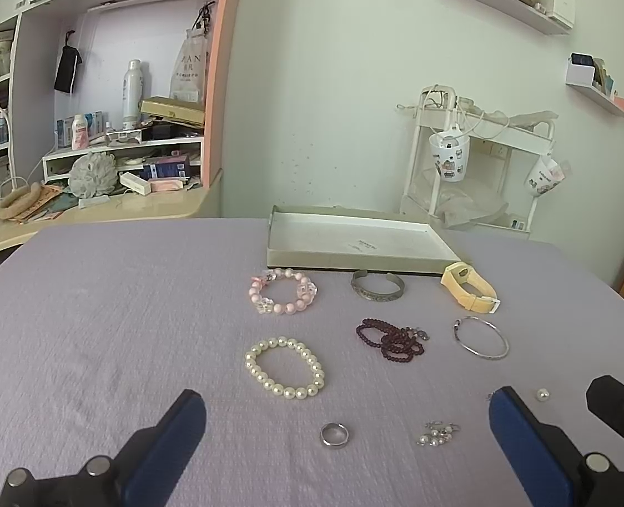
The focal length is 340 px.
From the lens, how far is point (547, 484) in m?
0.054

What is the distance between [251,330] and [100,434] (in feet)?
0.587

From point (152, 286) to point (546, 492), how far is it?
41.6 centimetres

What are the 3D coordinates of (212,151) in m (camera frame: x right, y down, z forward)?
(-0.252, -0.261, 0.813)

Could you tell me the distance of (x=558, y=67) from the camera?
3.121 feet

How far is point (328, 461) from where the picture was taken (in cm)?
20.6

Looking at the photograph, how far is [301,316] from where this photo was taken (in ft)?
1.174

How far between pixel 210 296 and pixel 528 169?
122.5 centimetres

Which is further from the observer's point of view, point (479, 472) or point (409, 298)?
point (409, 298)

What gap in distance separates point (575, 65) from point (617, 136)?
0.512 meters

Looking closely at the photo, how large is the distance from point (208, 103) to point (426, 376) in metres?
0.713

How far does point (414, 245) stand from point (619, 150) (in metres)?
1.548

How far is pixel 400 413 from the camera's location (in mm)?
248

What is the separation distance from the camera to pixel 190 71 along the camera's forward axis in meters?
0.819

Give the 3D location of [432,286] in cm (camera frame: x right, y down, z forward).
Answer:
(16.4, 4.3, 44.2)

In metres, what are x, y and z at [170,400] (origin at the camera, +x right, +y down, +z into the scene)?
(-0.117, 0.113, 0.240)

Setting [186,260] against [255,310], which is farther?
[186,260]

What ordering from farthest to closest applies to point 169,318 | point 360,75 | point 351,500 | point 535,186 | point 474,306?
point 360,75 > point 535,186 > point 474,306 > point 169,318 > point 351,500

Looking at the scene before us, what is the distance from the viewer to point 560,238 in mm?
1311

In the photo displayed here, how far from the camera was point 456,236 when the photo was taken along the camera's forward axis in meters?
0.630

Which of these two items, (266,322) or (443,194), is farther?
(443,194)

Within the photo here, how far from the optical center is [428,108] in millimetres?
889

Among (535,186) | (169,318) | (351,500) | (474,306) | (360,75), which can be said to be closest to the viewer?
(351,500)
